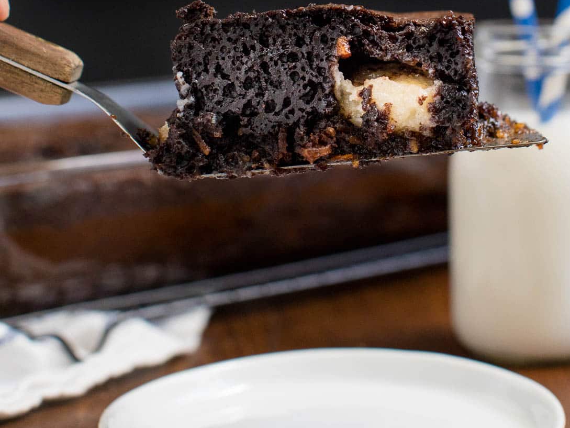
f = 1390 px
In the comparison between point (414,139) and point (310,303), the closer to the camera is point (414,139).
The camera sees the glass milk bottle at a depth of 540 mm.
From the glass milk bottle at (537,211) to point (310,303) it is 124 mm.
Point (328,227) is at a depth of 618 mm.
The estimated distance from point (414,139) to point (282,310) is 173 mm.
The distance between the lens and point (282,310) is 602 mm.
